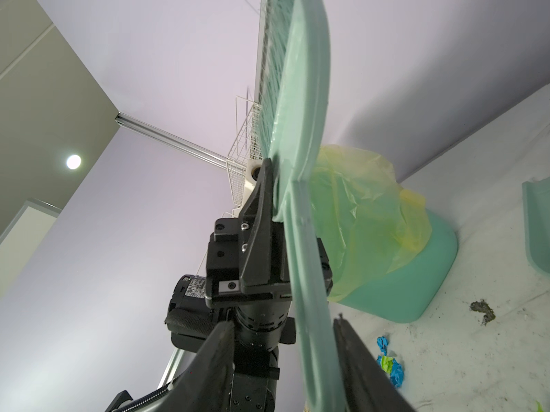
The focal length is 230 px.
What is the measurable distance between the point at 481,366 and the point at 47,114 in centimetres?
229.8

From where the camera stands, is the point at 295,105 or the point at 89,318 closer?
the point at 295,105

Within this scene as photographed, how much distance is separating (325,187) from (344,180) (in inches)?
1.03

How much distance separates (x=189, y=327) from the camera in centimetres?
23.0

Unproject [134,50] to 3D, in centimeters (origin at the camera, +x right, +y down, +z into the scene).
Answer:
(-33.9, -35.3, 55.9)

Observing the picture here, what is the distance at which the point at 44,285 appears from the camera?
74.7 cm

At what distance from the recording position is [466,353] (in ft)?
0.912

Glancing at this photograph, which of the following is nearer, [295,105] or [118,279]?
[295,105]

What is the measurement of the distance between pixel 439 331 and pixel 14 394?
42.59 inches

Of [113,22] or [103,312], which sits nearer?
[113,22]

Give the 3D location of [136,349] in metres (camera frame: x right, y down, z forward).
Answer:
(-0.425, 0.413, 0.736)

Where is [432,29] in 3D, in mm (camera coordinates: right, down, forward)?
(220, -232, 312)

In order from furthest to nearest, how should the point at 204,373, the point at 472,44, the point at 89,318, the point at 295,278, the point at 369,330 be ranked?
1. the point at 89,318
2. the point at 369,330
3. the point at 472,44
4. the point at 295,278
5. the point at 204,373

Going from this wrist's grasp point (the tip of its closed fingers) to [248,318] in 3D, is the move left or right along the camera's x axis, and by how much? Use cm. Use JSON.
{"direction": "left", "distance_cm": 2.4}

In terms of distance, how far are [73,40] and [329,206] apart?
78.9 cm

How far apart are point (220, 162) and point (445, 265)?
29.03 inches

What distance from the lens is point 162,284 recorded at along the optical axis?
2.555ft

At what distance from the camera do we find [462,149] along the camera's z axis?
399 mm

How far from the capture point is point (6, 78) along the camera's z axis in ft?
4.358

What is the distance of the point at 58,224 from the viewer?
788 mm

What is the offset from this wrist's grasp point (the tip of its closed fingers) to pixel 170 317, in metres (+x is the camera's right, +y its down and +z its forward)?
(-0.103, 0.053, 0.136)

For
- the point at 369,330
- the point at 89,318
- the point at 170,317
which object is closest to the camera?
the point at 170,317

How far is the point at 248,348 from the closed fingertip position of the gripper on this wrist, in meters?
0.166

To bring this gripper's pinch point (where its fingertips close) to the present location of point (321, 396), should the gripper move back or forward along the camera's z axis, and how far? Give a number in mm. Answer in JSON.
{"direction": "back", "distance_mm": 25}

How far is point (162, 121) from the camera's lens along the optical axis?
0.809 m

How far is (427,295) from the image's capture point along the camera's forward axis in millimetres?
347

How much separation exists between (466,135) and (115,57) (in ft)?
2.726
